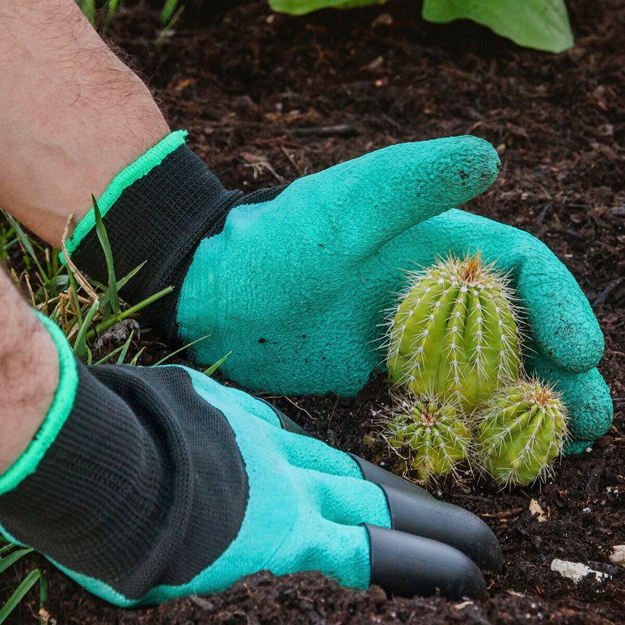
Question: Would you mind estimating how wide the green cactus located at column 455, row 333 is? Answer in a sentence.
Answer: The green cactus located at column 455, row 333 is roughly 2.1 inches across.

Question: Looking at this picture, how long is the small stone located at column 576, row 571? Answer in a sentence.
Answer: In real life, the small stone located at column 576, row 571 is about 0.9 inches long.

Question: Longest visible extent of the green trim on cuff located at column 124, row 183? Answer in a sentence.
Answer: The longest side of the green trim on cuff located at column 124, row 183 is approximately 2.9 inches.

